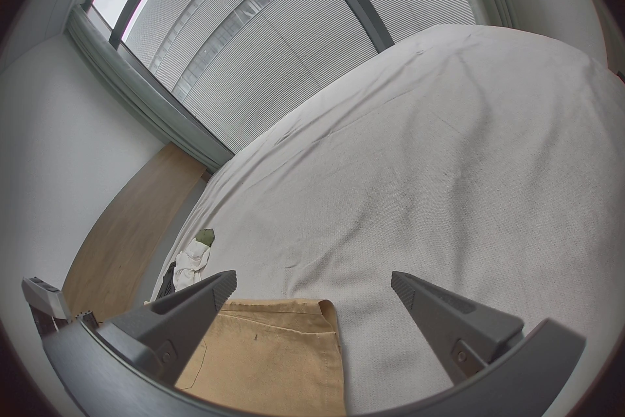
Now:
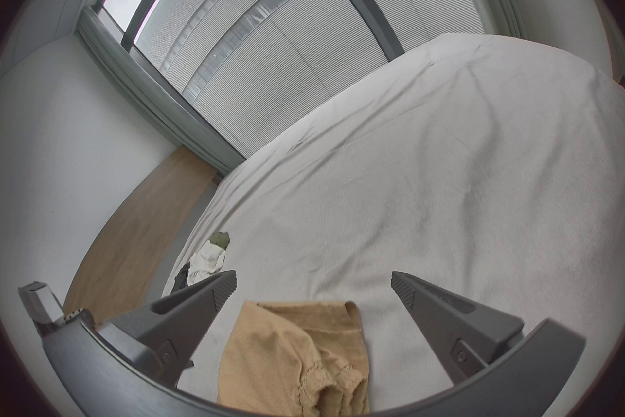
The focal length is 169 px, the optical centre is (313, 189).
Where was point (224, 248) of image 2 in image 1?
[209, 245]
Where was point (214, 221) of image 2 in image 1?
[202, 218]
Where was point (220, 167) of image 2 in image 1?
[209, 163]
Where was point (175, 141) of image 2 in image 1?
[163, 138]
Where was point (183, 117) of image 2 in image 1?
[171, 113]
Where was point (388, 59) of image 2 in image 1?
[378, 51]
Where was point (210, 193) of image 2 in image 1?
[200, 190]
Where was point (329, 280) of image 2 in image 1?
[306, 276]
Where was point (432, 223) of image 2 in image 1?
[418, 212]
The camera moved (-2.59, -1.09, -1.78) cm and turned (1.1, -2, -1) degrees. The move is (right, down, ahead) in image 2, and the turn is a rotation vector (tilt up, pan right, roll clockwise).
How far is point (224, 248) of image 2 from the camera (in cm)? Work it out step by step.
Match in image 1: (209, 245)
Lens distortion: too large to triangulate
Depth ≈ 50.0 cm
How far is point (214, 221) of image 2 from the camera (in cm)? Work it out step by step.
Match in image 1: (202, 218)
Lens distortion: too large to triangulate
Depth ≈ 74.7 cm
